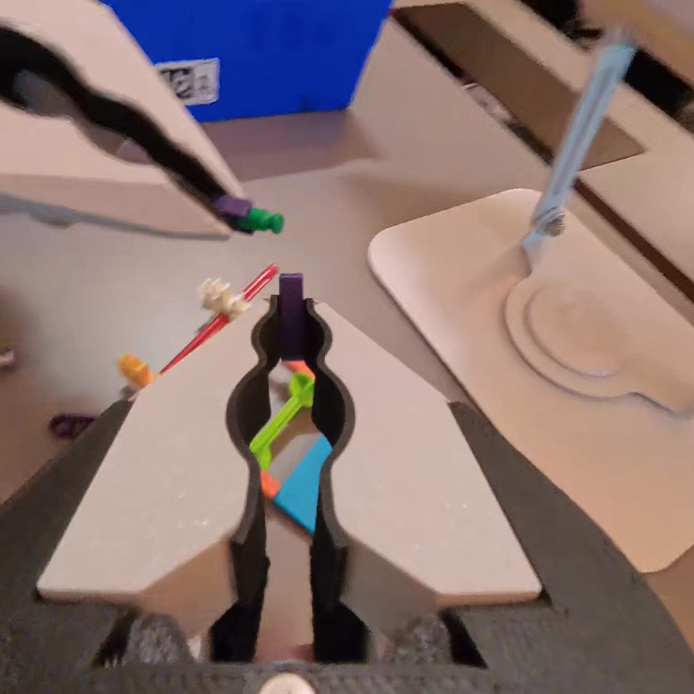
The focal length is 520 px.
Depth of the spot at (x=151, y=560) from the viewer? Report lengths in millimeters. 64 mm.
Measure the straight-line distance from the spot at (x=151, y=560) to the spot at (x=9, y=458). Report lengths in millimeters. 182 mm.
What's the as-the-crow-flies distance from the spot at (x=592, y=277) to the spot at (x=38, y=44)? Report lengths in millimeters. 329 mm.
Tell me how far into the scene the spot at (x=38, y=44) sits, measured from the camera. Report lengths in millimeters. 126 mm.
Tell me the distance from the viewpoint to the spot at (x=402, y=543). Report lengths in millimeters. 70 mm.
